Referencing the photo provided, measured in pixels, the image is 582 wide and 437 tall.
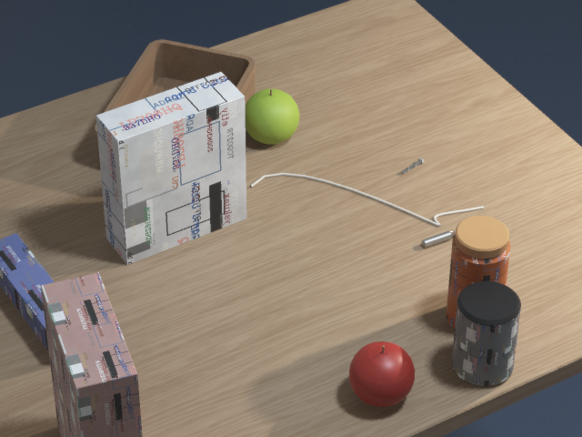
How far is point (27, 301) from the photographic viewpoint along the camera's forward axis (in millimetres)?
2155

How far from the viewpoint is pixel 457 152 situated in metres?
2.436

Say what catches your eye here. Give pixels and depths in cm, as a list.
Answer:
- can [486, 333]: 203.9 cm

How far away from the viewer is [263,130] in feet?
7.890

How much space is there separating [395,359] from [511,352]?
14.5 centimetres

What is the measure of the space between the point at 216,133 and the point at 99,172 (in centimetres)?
25.9

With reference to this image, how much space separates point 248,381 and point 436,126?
1.826 feet

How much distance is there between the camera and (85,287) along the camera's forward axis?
6.235 ft

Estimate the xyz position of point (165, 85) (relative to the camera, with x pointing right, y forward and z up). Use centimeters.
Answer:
(-18.0, 254.4, 19.2)

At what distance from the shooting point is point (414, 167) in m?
2.405

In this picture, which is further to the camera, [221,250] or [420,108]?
[420,108]

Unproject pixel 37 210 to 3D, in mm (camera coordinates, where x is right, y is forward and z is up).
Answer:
(-335, 2340, 10)

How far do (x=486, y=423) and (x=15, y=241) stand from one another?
4.016ft

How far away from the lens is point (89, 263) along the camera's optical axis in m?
2.262

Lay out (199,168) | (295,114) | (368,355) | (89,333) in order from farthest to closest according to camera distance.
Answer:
(295,114)
(199,168)
(368,355)
(89,333)

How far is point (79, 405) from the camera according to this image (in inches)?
71.07

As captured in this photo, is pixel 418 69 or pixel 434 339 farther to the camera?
pixel 418 69

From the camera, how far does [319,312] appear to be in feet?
7.204
